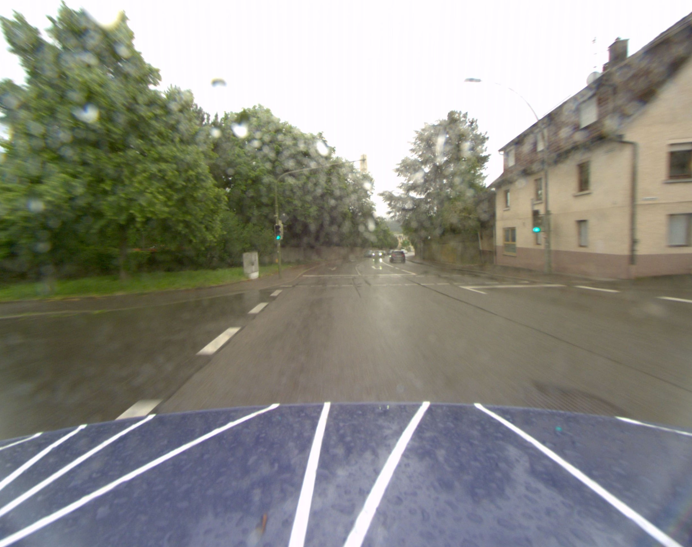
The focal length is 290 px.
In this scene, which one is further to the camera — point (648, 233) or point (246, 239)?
point (246, 239)

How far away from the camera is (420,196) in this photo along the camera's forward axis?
41.8 metres

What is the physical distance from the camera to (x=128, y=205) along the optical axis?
9.16 metres

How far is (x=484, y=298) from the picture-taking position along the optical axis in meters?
10.1

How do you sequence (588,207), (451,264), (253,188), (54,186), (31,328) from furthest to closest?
1. (451,264)
2. (253,188)
3. (588,207)
4. (54,186)
5. (31,328)

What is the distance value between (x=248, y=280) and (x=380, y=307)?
8699mm

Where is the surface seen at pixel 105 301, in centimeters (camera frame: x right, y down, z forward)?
(-812, 96, 944)

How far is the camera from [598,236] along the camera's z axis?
12.7m

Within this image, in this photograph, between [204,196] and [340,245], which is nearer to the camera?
[204,196]

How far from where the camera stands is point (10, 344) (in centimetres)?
555

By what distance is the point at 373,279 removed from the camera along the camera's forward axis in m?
17.3

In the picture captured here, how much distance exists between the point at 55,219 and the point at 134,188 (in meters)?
2.42

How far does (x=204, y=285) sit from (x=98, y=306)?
12.4ft

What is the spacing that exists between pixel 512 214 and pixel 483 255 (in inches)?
268

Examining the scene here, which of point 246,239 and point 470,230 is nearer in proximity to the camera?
point 246,239

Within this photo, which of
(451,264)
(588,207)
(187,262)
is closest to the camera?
(588,207)

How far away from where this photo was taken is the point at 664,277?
452 inches

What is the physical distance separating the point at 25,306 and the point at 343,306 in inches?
389

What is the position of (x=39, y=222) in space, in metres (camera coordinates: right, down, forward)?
(-8.75, -1.44, 7.74)

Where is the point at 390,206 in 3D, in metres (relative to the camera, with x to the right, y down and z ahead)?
(5.87, -9.16, 39.70)

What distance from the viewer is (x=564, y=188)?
14.8m

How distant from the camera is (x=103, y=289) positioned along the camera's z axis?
390 inches

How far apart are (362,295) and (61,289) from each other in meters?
10.6
